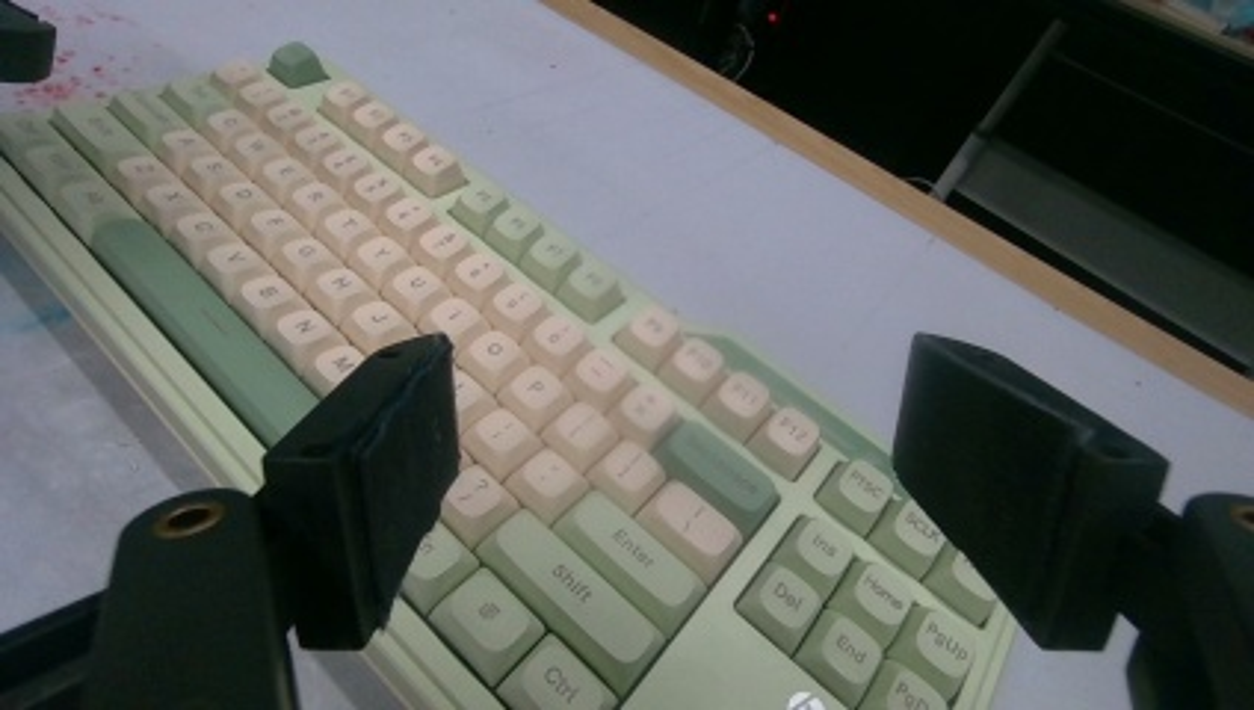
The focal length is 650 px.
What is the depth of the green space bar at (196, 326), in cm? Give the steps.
True span ≈ 1.7 cm
Endpoints: (177, 344), (223, 303)
Apparent span = √((223 − 177)² + (344 − 303)²) = 62 px
Depth = focal length × true span ÷ apparent span = 650 × 1.7 ÷ 62 = 17.8 cm
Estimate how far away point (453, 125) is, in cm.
34.7
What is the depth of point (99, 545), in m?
0.165
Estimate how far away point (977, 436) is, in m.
0.084
